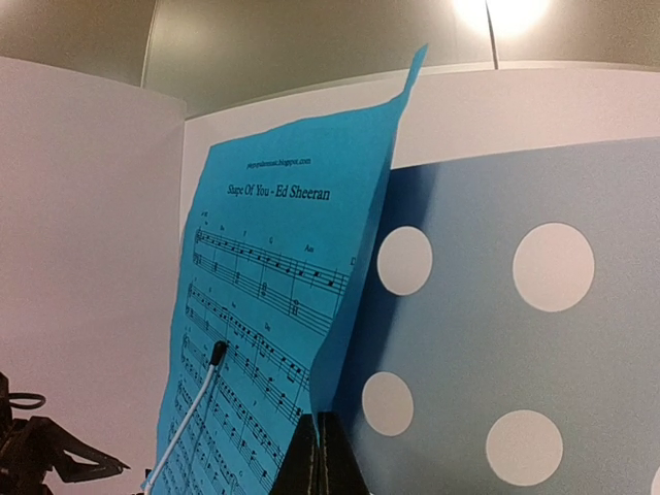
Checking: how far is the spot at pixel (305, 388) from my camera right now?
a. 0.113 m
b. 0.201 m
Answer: a.
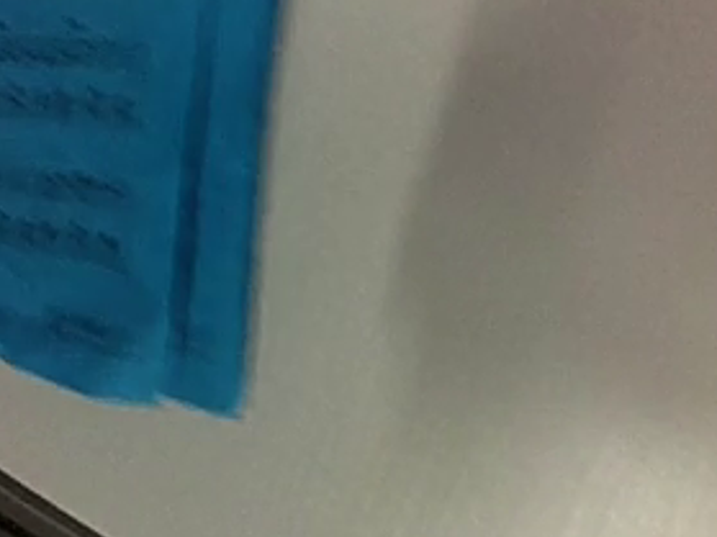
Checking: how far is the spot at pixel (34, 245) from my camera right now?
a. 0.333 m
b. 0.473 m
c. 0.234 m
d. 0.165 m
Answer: c.
